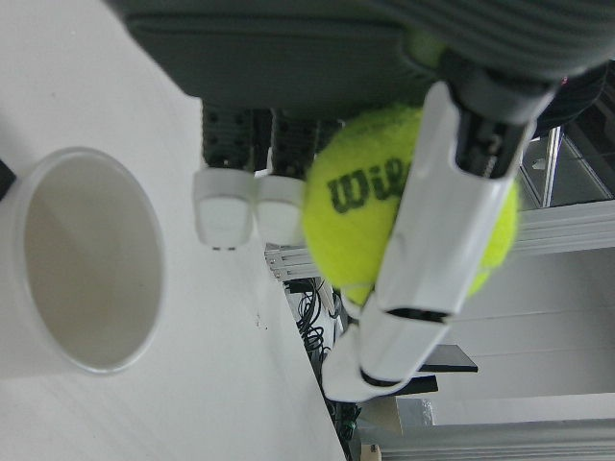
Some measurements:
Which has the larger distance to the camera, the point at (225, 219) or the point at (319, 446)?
The point at (319, 446)
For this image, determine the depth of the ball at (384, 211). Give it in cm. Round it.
11 centimeters
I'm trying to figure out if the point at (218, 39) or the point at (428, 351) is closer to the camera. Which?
The point at (218, 39)
